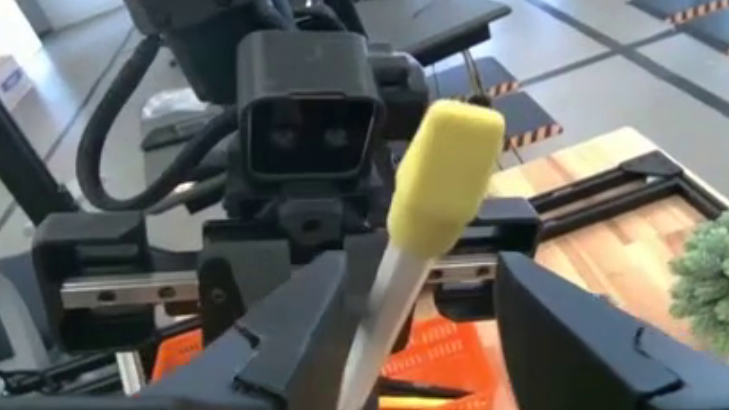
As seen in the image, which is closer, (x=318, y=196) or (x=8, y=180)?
(x=318, y=196)

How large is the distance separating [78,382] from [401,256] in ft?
2.735

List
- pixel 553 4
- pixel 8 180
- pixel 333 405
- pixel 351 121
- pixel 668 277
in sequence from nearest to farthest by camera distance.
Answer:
pixel 333 405 < pixel 351 121 < pixel 8 180 < pixel 668 277 < pixel 553 4

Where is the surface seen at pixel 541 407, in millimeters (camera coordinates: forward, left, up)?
(86, -26, -30)

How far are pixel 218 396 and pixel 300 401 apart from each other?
0.038 ft

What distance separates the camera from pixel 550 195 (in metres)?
0.822

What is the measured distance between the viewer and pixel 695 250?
52.4 cm

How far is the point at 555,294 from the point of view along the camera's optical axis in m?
0.086

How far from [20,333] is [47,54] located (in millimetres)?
5115

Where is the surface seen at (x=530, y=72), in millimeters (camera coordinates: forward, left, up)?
(3009, -874, 695)

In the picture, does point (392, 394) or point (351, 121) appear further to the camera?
point (392, 394)

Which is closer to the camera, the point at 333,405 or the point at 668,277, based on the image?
the point at 333,405

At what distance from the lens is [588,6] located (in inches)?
137.81

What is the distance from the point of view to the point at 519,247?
9.22 inches

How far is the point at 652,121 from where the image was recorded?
2354 mm

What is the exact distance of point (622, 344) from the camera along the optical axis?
70 mm

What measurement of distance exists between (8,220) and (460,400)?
10.965 feet

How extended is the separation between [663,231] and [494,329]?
0.834 feet

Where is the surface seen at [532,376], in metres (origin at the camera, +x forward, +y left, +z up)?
(0.089, -0.026, -0.026)

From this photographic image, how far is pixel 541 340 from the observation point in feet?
0.278

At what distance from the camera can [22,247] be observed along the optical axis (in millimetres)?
2932

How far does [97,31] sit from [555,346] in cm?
653.7

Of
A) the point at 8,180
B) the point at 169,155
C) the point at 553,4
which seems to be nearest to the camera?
the point at 8,180
